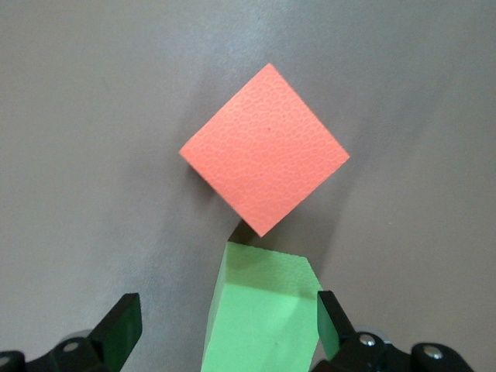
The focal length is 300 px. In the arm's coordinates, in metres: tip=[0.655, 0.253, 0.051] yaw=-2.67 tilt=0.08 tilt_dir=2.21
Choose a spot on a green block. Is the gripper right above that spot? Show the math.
Green block: at (262, 317)
Going straight down, the gripper lands at: (230, 296)
Error right in the image ≈ 0.017 m
Error up in the image ≈ -0.006 m
Image right, in the arm's axes = (cos(yaw), sin(yaw)) = (cos(-2.67), sin(-2.67)) = (-0.891, -0.454)
Image up, in the arm's axes = (-sin(yaw), cos(yaw)) = (0.454, -0.891)
Move = error right × image right + error up × image up = 0.017 × (-0.891, -0.454) + (-0.006) × (0.454, -0.891) = (-0.018, -0.002) m
Target = tip + move = (0.655, 0.253) + (-0.018, -0.002) = (0.637, 0.251) m
Length of the move = √((-0.018)² + (-0.002)²) = 0.018 m
Lined up (within 0.02 m)? 0.018 < 0.02, so yes
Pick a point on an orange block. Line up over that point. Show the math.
Orange block: at (264, 151)
Going straight down, the gripper lands at: (230, 296)
Error right in the image ≈ 0.019 m
Error up in the image ≈ 0.079 m
Image right, in the arm's axes = (cos(yaw), sin(yaw)) = (cos(-2.67), sin(-2.67)) = (-0.891, -0.454)
Image up, in the arm's axes = (-sin(yaw), cos(yaw)) = (0.454, -0.891)
Move = error right × image right + error up × image up = 0.019 × (-0.891, -0.454) + 0.079 × (0.454, -0.891) = (0.019, -0.079) m
Target = tip + move = (0.655, 0.253) + (0.019, -0.079) = (0.674, 0.174) m
Length of the move = √(0.019² + (-0.079)²) = 0.081 m
Lined up before the move (within 0.02 m)? 0.081 ≥ 0.02, so no
